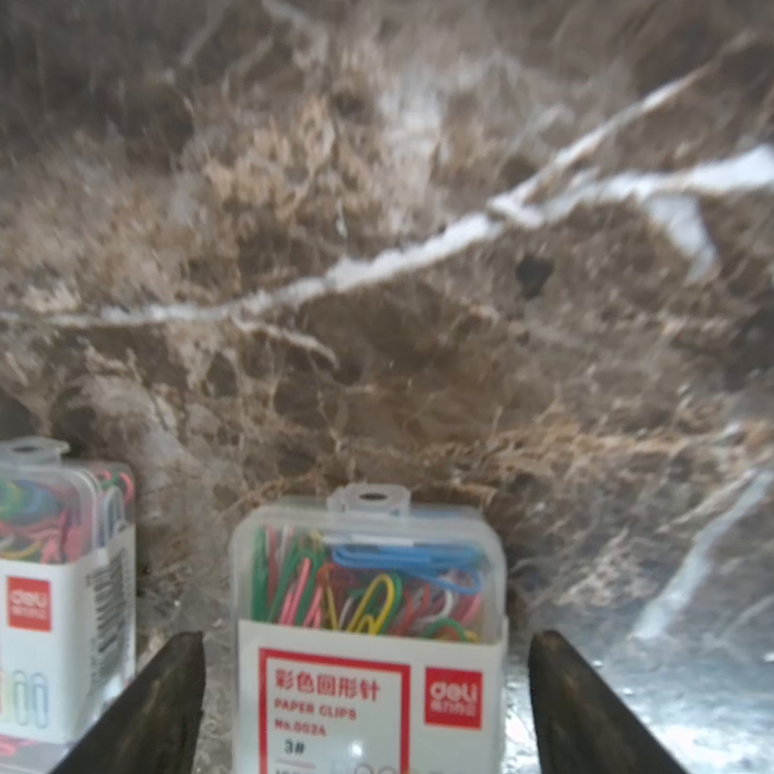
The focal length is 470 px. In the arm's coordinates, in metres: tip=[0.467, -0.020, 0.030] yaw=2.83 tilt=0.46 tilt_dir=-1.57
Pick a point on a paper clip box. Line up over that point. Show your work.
Paper clip box: pixel (371, 700)
Spot straight below the gripper: (365, 659)
Gap right in the picture ≈ 0.003 m
Gap up in the picture ≈ -0.001 m
Picture right, in the arm's axes = (cos(yaw), sin(yaw)) = (cos(2.83), sin(2.83)) = (-0.952, 0.307)
Picture up, in the arm's axes = (-sin(yaw), cos(yaw)) = (-0.307, -0.952)
Move = gap right × picture right + gap up × picture up = 0.003 × (-0.952, 0.307) + (-0.001) × (-0.307, -0.952) = (-0.003, 0.002) m
Goal = tip + move = (0.467, -0.020) + (-0.003, 0.002) = (0.464, -0.018) m
Distance to move = √((-0.003)² + 0.002²) = 0.004 m
Lined up before the move (within 0.02 m)? 0.004 < 0.02, so yes
